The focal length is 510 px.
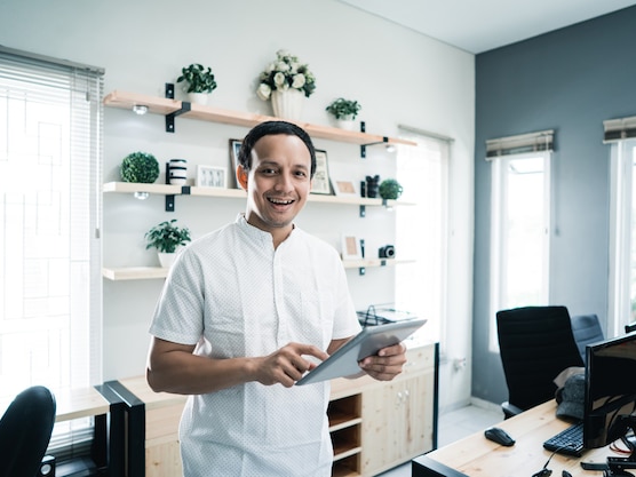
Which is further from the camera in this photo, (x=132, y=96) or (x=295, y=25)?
(x=295, y=25)

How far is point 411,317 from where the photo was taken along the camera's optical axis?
11.6 ft

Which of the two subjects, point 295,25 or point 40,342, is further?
point 295,25

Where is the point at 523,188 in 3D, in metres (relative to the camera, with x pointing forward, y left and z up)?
(4.21, -1.68, 0.41)

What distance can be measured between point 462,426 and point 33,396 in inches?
132

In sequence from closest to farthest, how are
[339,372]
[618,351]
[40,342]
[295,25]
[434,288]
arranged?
[339,372] < [618,351] < [40,342] < [295,25] < [434,288]

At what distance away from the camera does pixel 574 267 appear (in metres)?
3.83

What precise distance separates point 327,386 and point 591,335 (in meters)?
2.49

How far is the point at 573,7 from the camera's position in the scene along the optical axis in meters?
3.55

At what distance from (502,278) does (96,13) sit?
3528 millimetres

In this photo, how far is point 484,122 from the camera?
444 centimetres

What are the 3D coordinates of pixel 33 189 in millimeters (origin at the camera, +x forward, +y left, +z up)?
(2340, 1289, 223)

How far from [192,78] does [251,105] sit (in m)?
0.46

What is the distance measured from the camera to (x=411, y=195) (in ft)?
13.4

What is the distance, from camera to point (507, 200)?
4313mm

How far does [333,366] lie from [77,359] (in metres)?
1.85

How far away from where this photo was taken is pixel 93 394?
2.33 metres

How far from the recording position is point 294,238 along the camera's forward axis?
1.41m

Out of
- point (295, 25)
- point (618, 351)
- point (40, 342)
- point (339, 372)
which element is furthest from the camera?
point (295, 25)

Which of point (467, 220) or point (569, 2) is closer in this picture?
point (569, 2)

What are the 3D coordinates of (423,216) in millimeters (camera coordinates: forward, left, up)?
(4164, -857, 176)

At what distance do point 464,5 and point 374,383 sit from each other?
102 inches

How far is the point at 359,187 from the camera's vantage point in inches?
143
